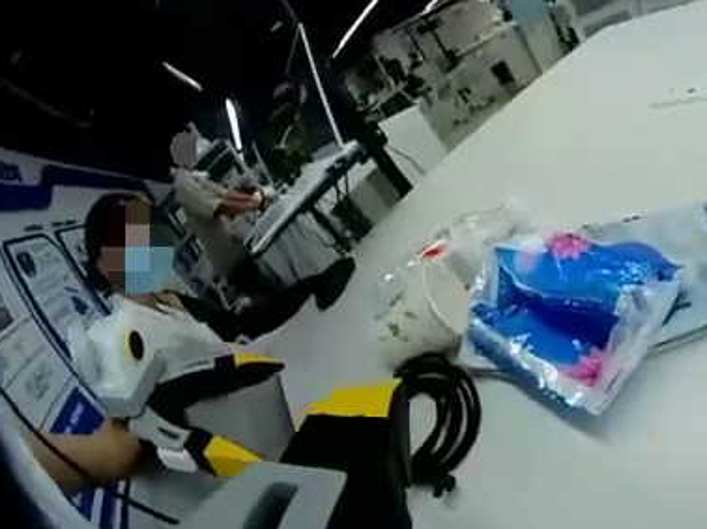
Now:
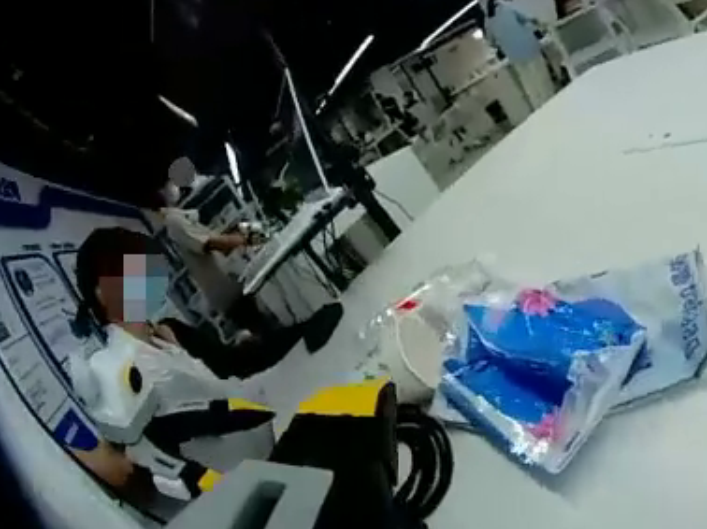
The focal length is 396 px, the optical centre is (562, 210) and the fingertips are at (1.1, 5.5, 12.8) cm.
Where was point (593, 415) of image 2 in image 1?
[636, 352]
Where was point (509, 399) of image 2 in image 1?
[543, 342]
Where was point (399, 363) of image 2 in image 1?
[426, 309]
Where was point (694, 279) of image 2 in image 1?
out of view
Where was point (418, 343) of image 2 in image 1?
[444, 288]
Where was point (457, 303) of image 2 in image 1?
[485, 248]
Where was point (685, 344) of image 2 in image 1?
out of view
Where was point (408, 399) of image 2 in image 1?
[434, 348]
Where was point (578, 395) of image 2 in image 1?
[625, 331]
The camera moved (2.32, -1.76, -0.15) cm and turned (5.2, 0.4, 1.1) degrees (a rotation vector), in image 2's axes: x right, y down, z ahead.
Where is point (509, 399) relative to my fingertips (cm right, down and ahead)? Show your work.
Same point in image 1: (543, 342)
Lens distortion: too large to triangulate
Depth ~ 23.6 cm
Right of the camera ~ -3.4 cm
Down from the camera ~ 12.4 cm
Offset = (right, down, depth) - fingertips = (-3.4, 12.4, 23.6) - (1.1, 5.5, 12.8) = (-4.5, 6.9, 10.8) cm
If I closed now, would that point be between the fingertips? no
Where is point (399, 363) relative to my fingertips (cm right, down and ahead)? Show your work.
Same point in image 1: (426, 309)
Lens distortion: too large to triangulate
Depth ~ 26.8 cm
Right of the camera ~ -12.5 cm
Down from the camera ~ 11.8 cm
Offset = (right, down, depth) - fingertips = (-12.5, 11.8, 26.8) - (1.1, 5.5, 12.8) = (-13.6, 6.3, 14.0) cm
If I closed now, would that point be between the fingertips? no
